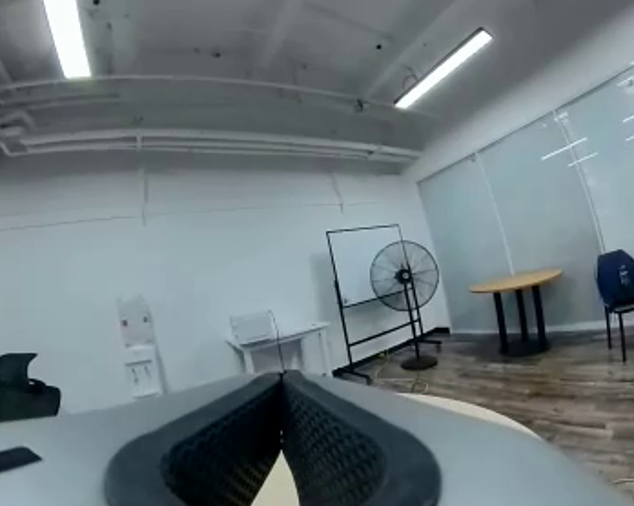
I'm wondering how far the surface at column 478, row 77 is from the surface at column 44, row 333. 5.52 m
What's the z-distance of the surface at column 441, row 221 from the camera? 3.83 m
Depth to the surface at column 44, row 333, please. 1.72 m
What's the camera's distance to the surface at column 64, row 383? 1.73 m
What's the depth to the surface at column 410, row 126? 4.01 m
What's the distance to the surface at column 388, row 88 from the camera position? 3.42 m
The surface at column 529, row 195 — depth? 2.75 m
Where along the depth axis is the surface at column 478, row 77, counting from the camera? 2.94 m
